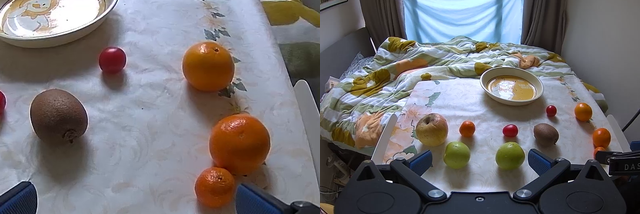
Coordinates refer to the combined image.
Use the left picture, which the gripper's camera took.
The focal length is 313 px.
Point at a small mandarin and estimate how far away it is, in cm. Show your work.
Position in the image: (214, 186)
Opposite edges: (209, 208), (220, 167)
Size in the image = sqrt((220 - 209)^2 + (208 - 167)^2) = 42 px
Real size: about 3.5 cm
Distance from the camera = focal length * real size / size in the image = 313 * 3.5 / 42 = 26.1 cm
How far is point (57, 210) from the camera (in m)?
0.255
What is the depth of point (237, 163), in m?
0.260
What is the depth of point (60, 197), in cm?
26.3
